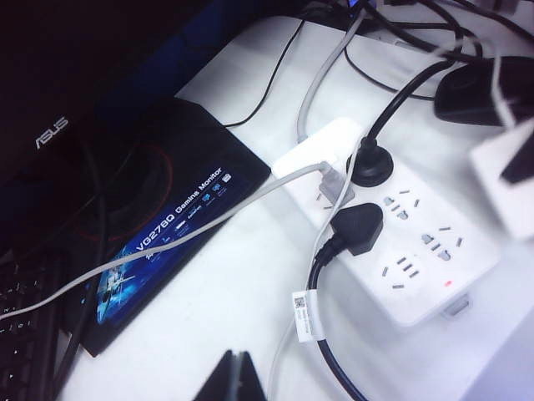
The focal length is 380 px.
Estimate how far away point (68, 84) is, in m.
0.27
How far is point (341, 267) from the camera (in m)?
0.32
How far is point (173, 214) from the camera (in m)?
0.37
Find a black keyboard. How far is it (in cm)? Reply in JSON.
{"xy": [28, 334], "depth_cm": 33.3}
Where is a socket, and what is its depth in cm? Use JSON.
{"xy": [429, 254], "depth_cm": 27.4}
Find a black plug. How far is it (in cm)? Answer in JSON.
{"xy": [373, 167], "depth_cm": 31.1}
